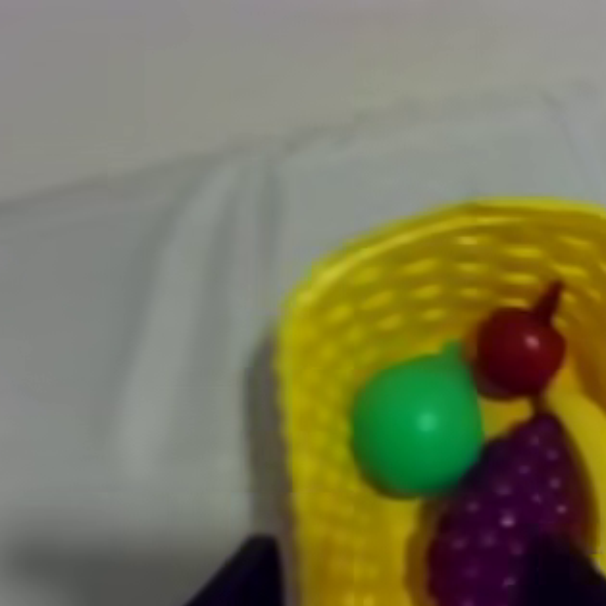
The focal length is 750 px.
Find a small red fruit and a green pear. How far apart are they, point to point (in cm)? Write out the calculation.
Small red fruit: at (522, 351), depth ≈ 39.2 cm
Green pear: at (414, 428), depth ≈ 36.6 cm
Offset in the image plane ≈ 7.0 cm
Depth offset = 39.2 − 36.6 = 2.6 cm
Total distance = √(offset in the image plane² + depth offset²) = √(7.0² + 2.6²) = 7.5 cm
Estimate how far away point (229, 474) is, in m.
0.44
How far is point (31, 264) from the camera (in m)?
0.53
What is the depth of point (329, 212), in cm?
49.1
